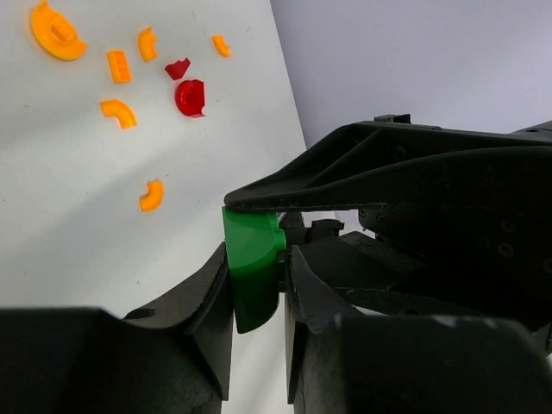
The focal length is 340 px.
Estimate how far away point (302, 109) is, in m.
0.821
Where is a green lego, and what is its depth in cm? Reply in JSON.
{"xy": [254, 259], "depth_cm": 12.4}
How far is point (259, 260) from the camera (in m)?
0.124
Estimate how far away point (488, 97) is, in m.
0.644
